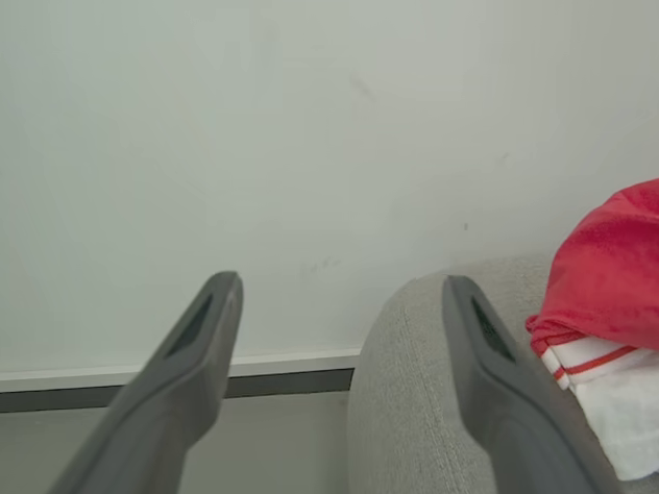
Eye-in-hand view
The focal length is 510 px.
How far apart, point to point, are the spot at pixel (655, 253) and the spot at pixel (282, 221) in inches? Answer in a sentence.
I get 18.0 inches.
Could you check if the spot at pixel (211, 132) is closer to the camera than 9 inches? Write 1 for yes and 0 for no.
0
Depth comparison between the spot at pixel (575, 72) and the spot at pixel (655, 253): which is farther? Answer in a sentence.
The more distant is the spot at pixel (575, 72).
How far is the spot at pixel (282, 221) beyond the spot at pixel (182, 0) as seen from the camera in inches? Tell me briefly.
Just about 4.4 inches.
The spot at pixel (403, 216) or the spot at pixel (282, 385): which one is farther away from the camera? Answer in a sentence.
That would be the spot at pixel (282, 385).
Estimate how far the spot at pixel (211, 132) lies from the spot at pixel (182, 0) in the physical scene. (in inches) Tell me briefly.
Estimated: 5.2 inches.
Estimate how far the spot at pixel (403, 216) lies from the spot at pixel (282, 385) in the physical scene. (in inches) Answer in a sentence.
It comes to 11.9 inches.
